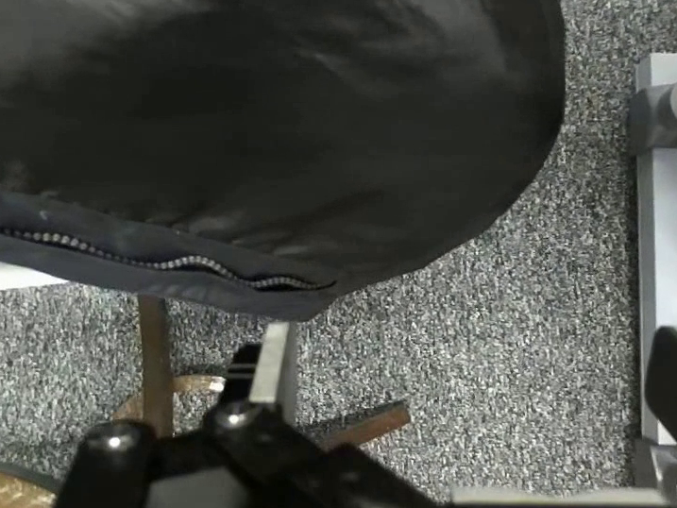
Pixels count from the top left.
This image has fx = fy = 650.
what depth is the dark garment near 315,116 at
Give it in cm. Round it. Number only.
19
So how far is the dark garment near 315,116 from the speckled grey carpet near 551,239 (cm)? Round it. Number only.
74
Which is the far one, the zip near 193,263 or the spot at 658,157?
spot at 658,157
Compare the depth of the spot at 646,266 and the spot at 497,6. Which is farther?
spot at 646,266
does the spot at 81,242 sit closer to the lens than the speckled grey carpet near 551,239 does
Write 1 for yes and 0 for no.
1
